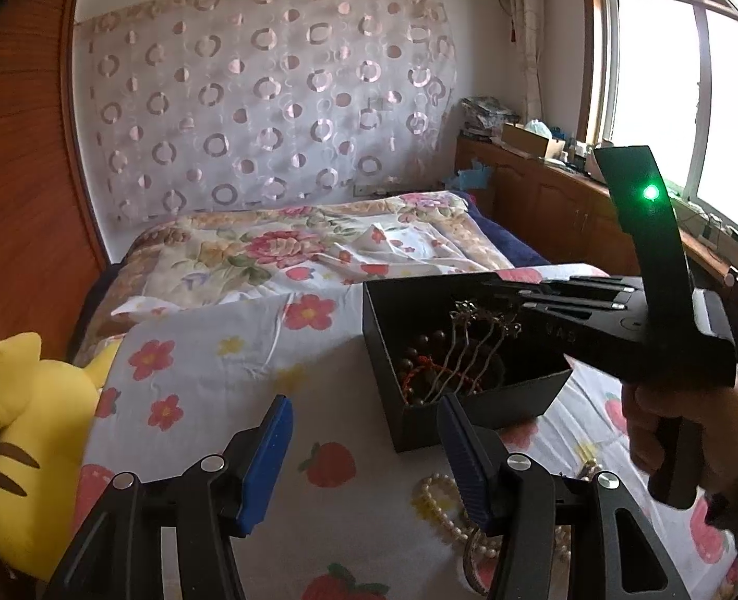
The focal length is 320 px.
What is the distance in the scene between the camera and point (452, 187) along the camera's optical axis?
1.792m

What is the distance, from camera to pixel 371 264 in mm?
847

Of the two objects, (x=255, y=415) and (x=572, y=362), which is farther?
(x=572, y=362)

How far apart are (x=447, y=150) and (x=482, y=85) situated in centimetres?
59.8

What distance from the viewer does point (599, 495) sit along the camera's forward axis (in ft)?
0.168

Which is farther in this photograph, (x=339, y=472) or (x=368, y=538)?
(x=339, y=472)

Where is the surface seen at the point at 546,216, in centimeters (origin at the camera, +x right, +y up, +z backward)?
(93.8, 45.4, -148.1)

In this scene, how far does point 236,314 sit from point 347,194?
1879mm

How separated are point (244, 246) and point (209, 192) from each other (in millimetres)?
1027

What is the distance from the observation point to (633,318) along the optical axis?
0.377 ft

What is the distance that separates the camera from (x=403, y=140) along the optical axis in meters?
1.905

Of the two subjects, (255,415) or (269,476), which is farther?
(255,415)

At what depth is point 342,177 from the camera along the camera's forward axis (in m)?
1.969

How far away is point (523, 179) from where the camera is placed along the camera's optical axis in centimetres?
157.3

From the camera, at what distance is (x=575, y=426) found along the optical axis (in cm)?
21.0

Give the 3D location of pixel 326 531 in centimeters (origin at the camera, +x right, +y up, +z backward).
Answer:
(-2.5, -13.7, -15.4)

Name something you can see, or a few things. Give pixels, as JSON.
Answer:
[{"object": "beaded bracelets", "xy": [422, 367]}, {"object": "white pearl strand", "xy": [449, 522]}, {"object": "black cardboard box", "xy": [474, 416]}]

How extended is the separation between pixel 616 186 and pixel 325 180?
2.019m
